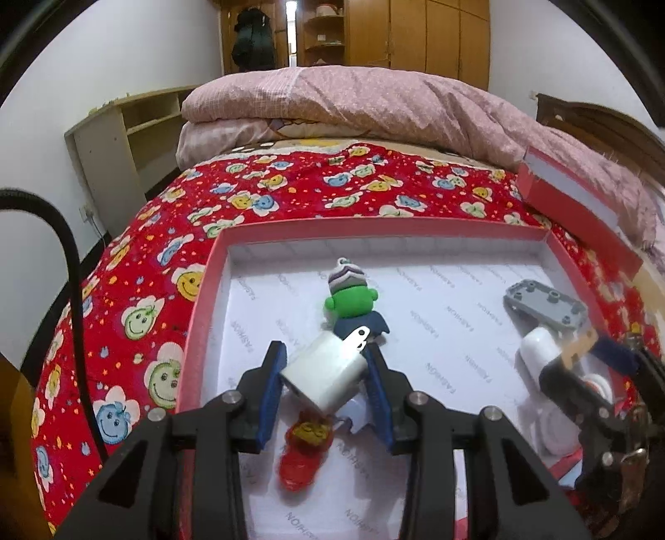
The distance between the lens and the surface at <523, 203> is 28.9 centimeters.
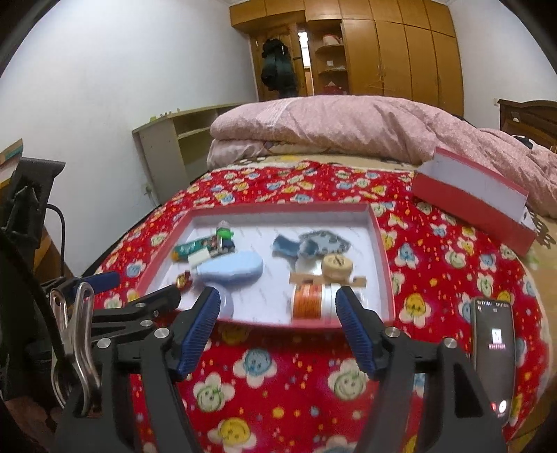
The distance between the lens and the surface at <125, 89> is 92.1 centimeters.
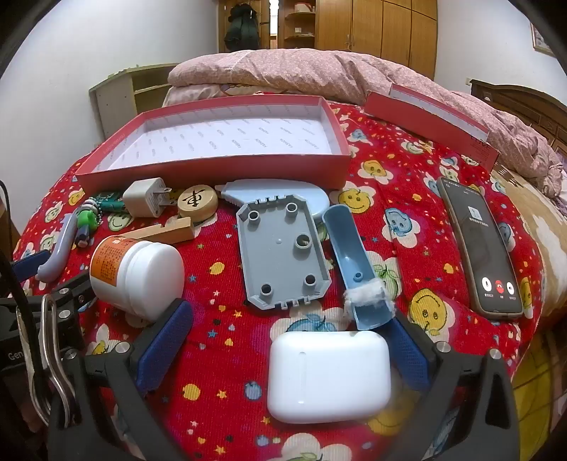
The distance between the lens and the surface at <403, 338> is 7.6 centimeters.
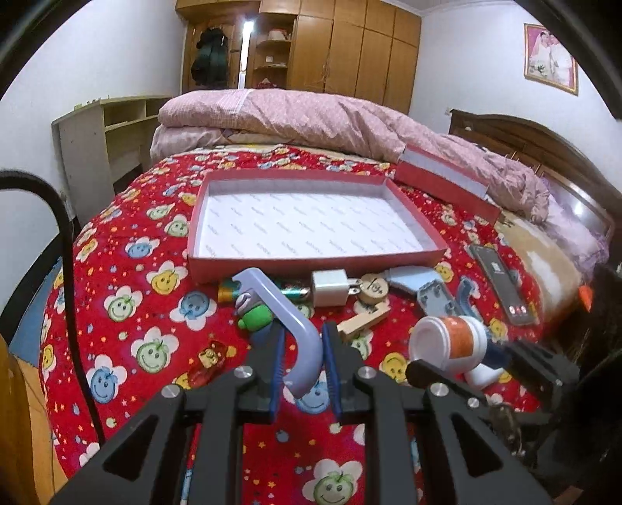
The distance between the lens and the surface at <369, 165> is 57.7 centimeters.
